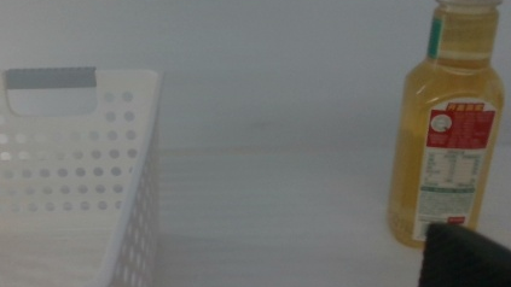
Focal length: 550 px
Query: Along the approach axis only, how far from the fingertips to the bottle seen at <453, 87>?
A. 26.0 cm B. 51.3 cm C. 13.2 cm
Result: A
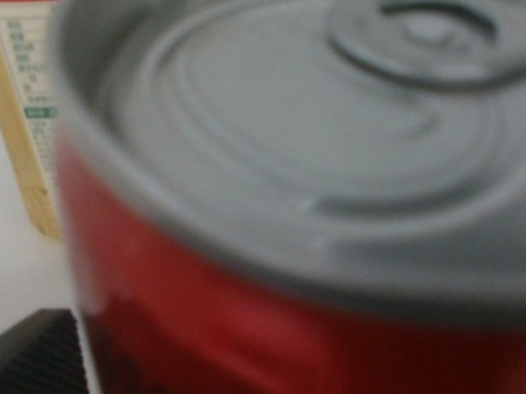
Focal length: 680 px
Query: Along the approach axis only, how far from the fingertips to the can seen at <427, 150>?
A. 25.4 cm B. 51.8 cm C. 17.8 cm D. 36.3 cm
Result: C
